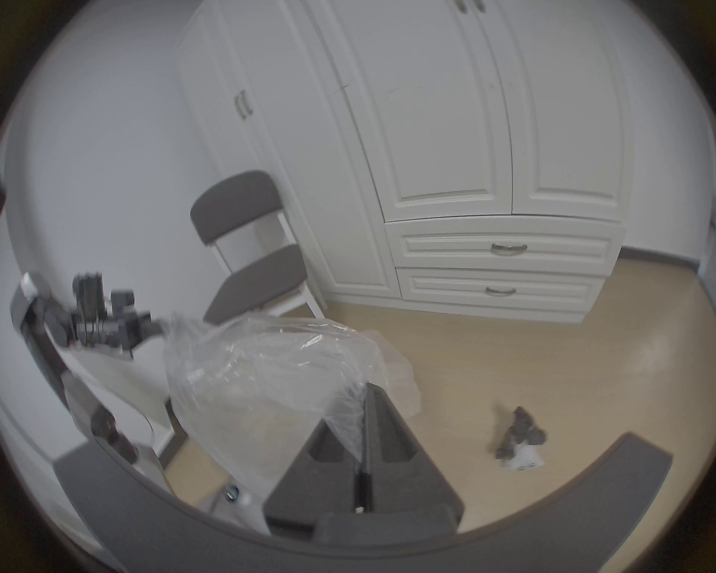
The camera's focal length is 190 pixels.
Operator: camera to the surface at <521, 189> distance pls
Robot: I'd estimate 15.0 in.
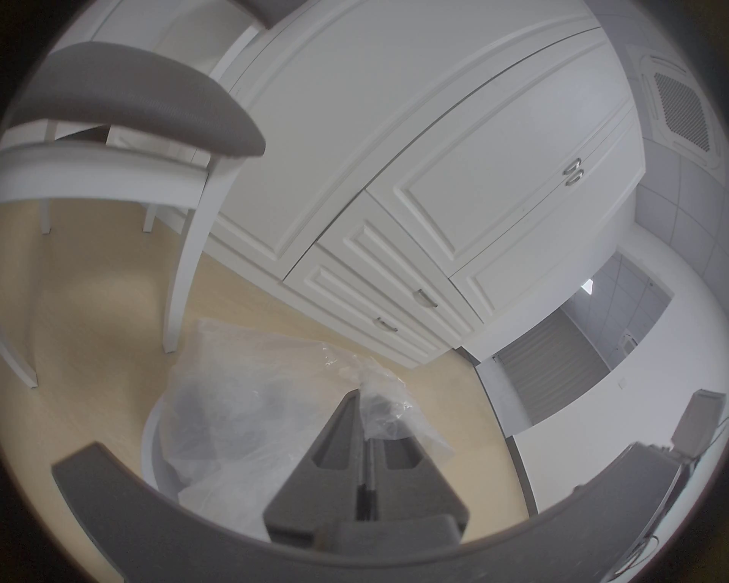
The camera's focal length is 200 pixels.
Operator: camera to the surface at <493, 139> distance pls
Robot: I'd estimate 14.3 in.
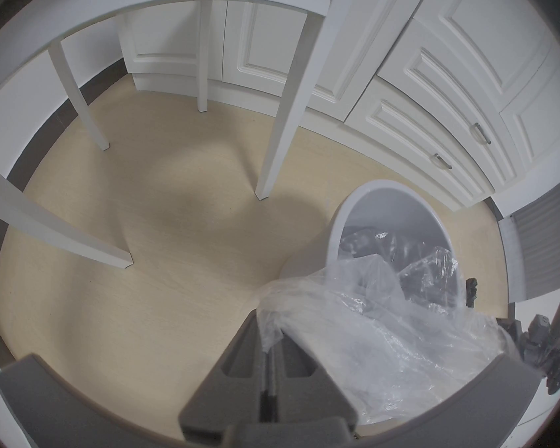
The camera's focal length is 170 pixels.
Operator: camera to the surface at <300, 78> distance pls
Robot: I'd estimate 5.9 in.
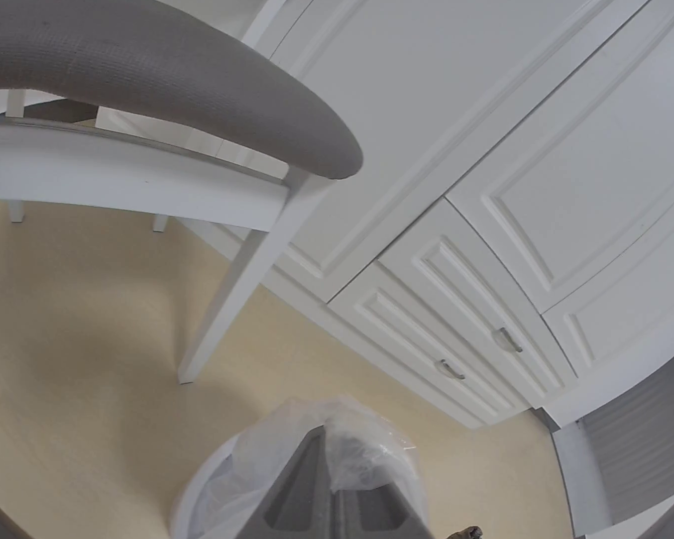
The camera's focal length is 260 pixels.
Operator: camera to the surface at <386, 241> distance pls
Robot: I'd estimate 20.6 in.
